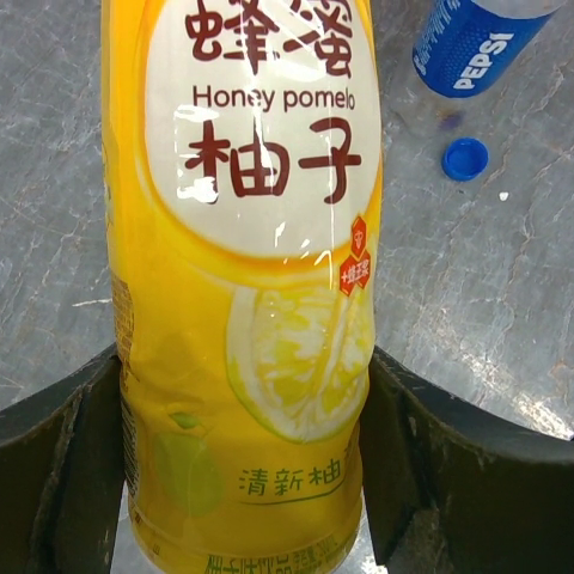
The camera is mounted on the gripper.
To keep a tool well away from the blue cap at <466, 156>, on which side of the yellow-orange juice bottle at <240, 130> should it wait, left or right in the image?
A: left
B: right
A
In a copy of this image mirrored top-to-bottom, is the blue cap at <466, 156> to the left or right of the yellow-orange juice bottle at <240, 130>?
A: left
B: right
B
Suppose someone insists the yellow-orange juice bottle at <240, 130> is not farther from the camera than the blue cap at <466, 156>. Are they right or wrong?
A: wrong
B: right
B
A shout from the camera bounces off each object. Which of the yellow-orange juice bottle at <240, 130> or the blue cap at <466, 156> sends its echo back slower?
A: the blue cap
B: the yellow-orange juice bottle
A
